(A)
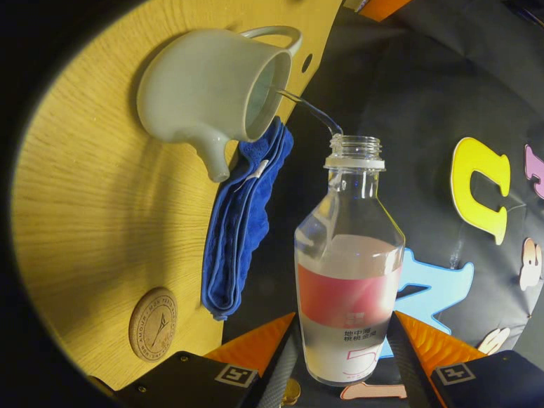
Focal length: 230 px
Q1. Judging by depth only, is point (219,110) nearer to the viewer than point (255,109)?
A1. yes

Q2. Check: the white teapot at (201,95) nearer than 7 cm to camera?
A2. no

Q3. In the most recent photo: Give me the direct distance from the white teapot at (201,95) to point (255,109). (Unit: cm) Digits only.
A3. 5.4

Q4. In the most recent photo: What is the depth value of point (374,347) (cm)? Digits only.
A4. 10.3

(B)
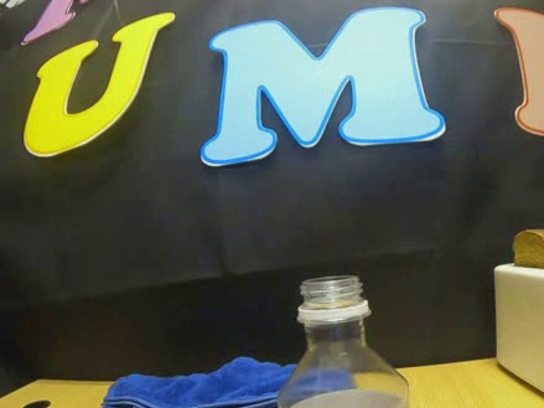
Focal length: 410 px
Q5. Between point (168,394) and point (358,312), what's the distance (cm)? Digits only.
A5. 42.5

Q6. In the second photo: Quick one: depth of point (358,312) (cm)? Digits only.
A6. 15.8

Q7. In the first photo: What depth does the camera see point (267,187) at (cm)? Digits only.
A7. 40.4

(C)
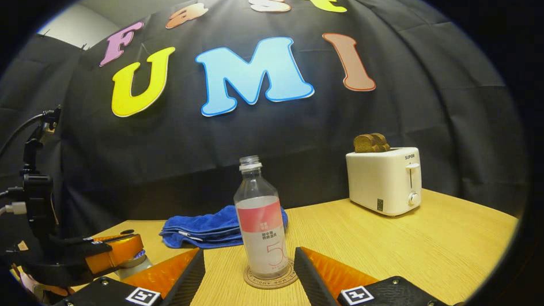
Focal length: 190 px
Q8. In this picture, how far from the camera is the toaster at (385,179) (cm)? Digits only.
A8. 36.8

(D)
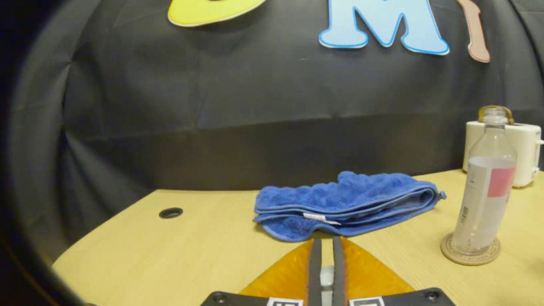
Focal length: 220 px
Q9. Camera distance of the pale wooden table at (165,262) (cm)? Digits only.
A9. 25.4

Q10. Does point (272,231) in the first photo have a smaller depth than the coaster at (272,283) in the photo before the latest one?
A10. no

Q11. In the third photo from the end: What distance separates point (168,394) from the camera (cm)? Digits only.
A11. 46.9

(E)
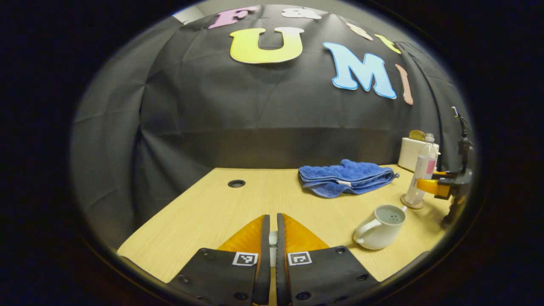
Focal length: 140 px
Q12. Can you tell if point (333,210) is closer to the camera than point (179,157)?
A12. yes

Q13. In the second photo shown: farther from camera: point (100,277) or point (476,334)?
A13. point (100,277)

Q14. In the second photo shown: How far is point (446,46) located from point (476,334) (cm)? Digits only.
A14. 58.5

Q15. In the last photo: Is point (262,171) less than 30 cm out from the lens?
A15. no

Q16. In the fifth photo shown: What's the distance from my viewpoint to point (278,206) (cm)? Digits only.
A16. 29.9

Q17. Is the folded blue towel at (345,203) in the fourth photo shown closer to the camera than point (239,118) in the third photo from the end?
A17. yes

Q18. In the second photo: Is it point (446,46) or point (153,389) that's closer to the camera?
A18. point (153,389)

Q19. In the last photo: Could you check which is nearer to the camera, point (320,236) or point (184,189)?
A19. point (320,236)

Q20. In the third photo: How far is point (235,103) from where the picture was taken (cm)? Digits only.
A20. 61.2

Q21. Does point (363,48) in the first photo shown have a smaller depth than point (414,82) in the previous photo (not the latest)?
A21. no

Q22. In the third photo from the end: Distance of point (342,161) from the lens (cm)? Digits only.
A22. 60.1

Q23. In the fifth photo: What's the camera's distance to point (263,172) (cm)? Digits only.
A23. 53.4

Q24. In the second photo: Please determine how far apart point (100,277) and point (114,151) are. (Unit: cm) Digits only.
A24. 25.3

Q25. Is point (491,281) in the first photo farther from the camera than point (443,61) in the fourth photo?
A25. yes

